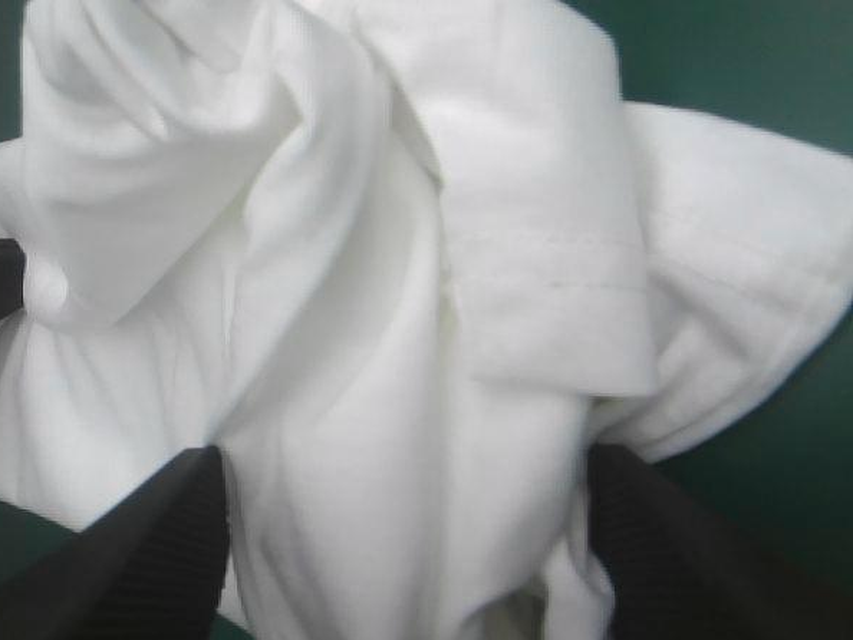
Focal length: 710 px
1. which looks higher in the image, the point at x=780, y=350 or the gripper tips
the point at x=780, y=350
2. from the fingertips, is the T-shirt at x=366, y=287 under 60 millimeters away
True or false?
true
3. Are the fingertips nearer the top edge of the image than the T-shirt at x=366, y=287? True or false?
false
